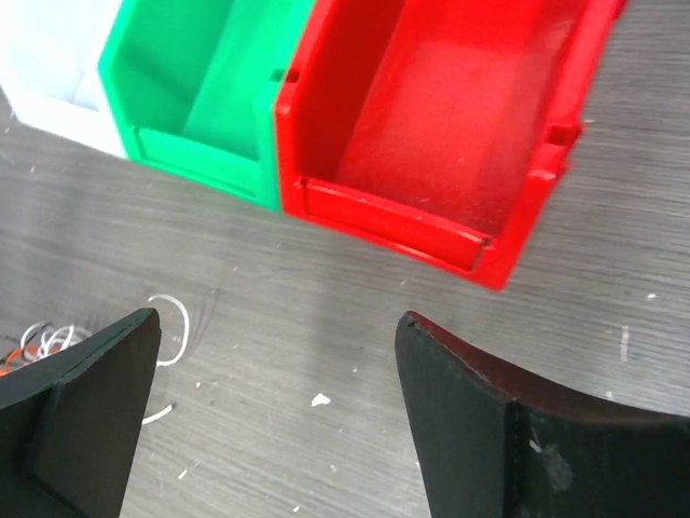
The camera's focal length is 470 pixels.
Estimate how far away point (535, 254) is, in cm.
23.6
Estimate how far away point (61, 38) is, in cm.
35.5
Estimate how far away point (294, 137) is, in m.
0.223
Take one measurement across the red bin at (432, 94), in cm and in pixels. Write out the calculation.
Physical size ≈ 12.1 cm
Edge pixels: (298, 49), (569, 149)
Size in pixels = √((569 − 298)² + (149 − 49)²) = 289 px
